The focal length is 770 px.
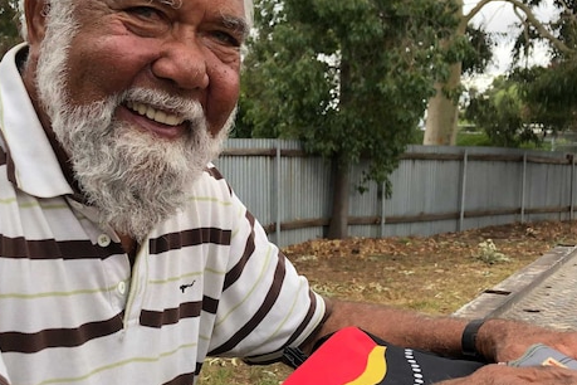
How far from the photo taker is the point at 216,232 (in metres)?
1.87

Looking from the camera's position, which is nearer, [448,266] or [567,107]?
[448,266]

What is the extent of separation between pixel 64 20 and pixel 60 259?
1.61ft

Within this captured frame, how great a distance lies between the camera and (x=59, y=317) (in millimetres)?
1401

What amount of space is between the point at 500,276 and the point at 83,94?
956cm

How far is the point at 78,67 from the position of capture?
4.95 feet

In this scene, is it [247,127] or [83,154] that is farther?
[247,127]

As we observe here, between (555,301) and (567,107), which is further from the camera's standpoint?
(567,107)

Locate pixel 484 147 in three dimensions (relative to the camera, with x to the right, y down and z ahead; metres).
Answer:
(4.30, -1.00, 17.83)

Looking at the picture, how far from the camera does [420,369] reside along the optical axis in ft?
5.24

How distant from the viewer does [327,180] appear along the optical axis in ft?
42.6

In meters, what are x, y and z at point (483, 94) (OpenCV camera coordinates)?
(5.13, -2.60, 21.36)

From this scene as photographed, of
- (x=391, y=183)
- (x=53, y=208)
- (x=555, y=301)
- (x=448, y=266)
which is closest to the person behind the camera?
(x=53, y=208)

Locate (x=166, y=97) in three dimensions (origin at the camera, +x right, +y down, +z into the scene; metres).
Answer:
(-0.25, -0.19, 1.56)

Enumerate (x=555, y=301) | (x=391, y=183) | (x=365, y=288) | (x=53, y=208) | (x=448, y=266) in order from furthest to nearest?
(x=391, y=183) → (x=448, y=266) → (x=365, y=288) → (x=555, y=301) → (x=53, y=208)

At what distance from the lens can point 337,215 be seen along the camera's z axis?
13.1m

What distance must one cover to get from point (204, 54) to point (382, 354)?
0.71 metres

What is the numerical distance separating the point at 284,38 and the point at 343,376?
10.1 meters

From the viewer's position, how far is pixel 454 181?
16.3 meters

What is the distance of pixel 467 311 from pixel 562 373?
456cm

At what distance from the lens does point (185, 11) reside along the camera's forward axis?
151cm

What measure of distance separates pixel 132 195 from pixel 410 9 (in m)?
10.5

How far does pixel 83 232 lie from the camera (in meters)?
1.48
